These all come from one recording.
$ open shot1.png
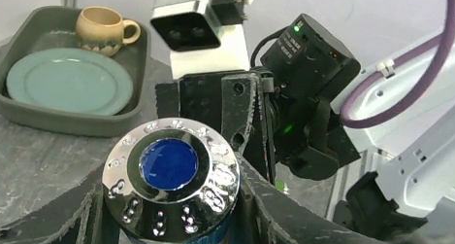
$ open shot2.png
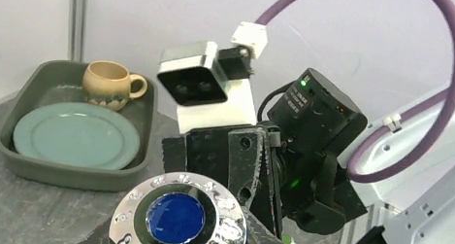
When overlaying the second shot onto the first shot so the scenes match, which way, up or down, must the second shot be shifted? Up.
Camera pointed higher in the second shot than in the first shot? Yes.
